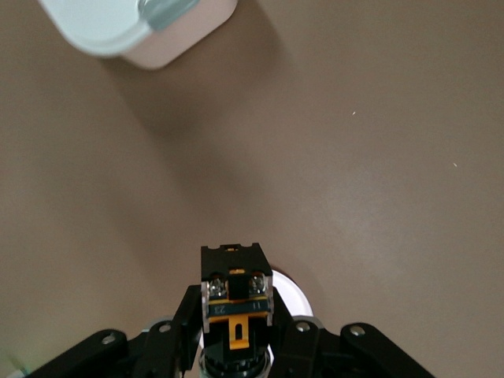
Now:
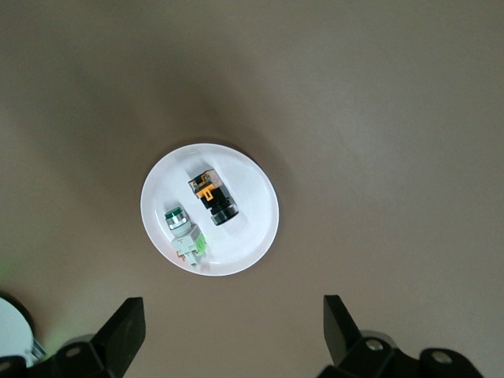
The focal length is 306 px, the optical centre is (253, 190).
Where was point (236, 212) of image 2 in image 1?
hidden
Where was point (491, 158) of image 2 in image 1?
[484, 281]
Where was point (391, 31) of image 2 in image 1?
[396, 186]
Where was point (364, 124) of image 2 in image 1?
[380, 252]
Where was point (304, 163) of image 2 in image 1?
[333, 282]
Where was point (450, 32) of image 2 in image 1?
[439, 188]
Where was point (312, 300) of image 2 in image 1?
out of view
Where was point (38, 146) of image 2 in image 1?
[114, 263]
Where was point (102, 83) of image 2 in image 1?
[174, 216]
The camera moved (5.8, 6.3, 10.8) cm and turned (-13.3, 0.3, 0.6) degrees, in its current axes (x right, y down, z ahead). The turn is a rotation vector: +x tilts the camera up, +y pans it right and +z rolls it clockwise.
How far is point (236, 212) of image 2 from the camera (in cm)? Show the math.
In image 1: hidden, so can't triangulate
Depth ≈ 37.6 cm
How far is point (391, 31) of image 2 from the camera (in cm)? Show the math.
In image 1: (396, 186)
Lens distortion: small
Without the rotation = (396, 186) rotated by (13.3, -0.3, -0.6) degrees = (398, 112)
Disparity in y = 112 - 31 = 81 px
Pixels from centre = 112 - 190 = -78 px
Depth = (focal length * move down - pixels from centre * move ahead) / disparity = (306 * 6.3 - (-78) * 10.8) / 81 = (1927.8 - (-842.4)) / 81 = 2770.2 / 81 = 34.2 cm
